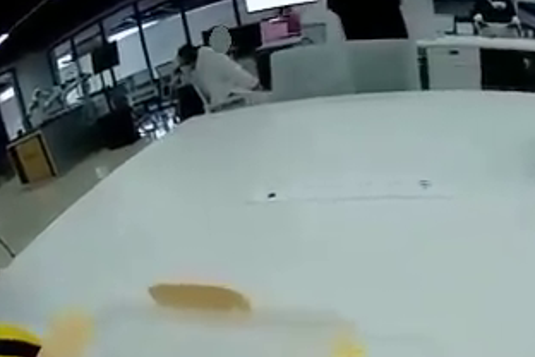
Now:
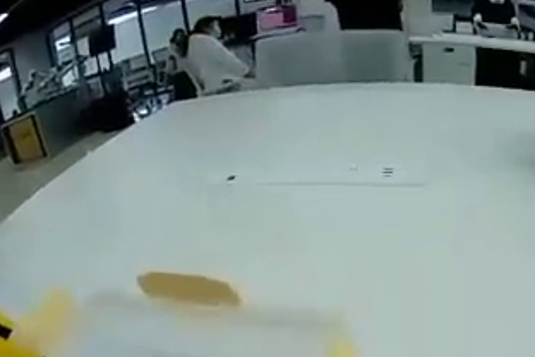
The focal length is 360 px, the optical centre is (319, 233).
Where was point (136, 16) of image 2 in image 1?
[137, 31]
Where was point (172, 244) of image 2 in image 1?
[224, 265]
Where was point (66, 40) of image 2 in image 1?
[67, 58]
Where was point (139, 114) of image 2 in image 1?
[145, 129]
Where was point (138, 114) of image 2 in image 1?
[143, 129]
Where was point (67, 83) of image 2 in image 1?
[72, 101]
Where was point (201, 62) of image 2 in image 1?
[207, 76]
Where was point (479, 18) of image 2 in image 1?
[480, 17]
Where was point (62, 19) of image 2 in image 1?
[63, 37]
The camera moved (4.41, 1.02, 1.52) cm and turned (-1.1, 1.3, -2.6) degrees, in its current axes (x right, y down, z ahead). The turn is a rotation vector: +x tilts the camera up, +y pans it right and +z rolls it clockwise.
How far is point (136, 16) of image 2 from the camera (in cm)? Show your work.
In image 1: (137, 31)
Lens distortion: too large to triangulate
Depth by eye ~ 373.5 cm
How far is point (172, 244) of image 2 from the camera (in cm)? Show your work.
In image 1: (224, 265)
Lens distortion: too large to triangulate
Depth by eye ~ 36.1 cm
